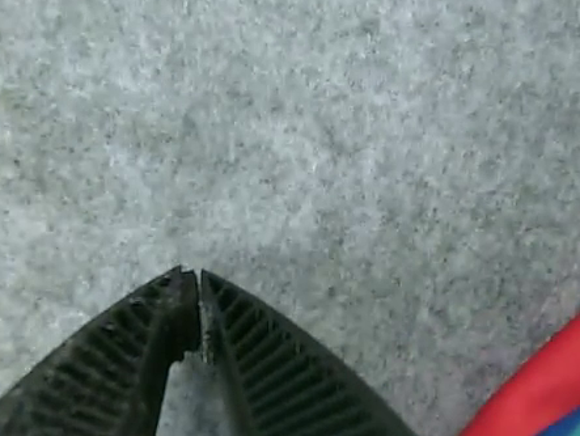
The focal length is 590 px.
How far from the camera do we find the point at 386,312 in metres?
0.137

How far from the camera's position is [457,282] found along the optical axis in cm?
14.1

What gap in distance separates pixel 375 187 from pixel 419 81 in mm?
27

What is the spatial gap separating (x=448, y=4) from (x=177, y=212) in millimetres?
80

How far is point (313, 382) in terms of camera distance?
0.098 metres

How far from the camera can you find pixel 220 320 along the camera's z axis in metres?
0.111

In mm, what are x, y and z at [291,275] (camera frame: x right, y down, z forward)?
(0, 13, 134)

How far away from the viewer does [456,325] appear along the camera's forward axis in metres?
0.140

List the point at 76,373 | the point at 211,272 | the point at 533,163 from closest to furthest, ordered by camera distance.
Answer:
the point at 76,373
the point at 211,272
the point at 533,163

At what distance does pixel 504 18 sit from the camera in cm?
14.5

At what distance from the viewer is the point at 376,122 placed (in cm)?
13.8

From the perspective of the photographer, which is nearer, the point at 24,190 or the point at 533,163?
the point at 24,190

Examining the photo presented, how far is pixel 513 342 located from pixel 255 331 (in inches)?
2.65

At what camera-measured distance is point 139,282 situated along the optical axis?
12.7 centimetres

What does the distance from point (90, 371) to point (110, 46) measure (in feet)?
0.236

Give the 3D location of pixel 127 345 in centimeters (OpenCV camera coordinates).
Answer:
(-2.8, 2.2, 10.1)

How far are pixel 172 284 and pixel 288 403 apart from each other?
0.037 m

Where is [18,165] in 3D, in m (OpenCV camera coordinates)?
(-0.058, -0.011, 0.124)

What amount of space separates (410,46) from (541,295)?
0.213ft

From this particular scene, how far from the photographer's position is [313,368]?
0.326 ft

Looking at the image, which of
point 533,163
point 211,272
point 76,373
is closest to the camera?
point 76,373

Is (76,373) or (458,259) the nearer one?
(76,373)
